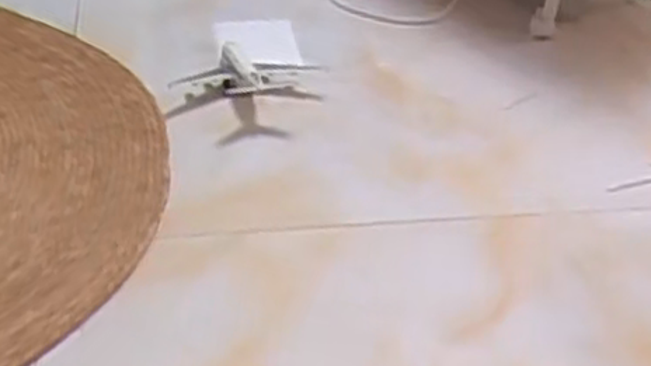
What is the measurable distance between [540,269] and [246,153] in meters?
0.36

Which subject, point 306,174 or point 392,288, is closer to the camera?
point 392,288

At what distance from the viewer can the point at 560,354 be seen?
0.91 meters

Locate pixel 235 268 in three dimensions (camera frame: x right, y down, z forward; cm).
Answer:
(-9.3, 8.8, 99.0)

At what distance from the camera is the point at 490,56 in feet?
4.62

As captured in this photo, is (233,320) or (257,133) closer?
(233,320)

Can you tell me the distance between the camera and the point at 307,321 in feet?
3.00

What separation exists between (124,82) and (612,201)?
2.092ft

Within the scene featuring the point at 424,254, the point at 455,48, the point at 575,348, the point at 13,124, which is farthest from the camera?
the point at 455,48

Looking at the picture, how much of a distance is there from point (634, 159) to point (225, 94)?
0.51m

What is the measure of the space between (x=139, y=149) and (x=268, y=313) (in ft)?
1.02

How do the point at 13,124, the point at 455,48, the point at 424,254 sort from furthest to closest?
the point at 455,48, the point at 13,124, the point at 424,254

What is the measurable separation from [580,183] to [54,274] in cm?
60.1

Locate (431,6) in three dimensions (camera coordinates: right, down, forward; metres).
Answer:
(0.168, -0.281, 1.554)

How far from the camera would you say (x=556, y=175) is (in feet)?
3.74

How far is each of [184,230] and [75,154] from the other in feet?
0.64

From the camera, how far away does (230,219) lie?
3.422 feet

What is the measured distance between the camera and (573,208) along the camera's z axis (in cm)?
109.9

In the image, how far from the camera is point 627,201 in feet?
3.70

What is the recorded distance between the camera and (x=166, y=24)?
1460mm

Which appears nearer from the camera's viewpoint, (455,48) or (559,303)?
(559,303)

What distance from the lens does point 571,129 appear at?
1.22 m

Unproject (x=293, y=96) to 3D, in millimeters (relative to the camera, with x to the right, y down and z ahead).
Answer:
(-41, -113, 1266)
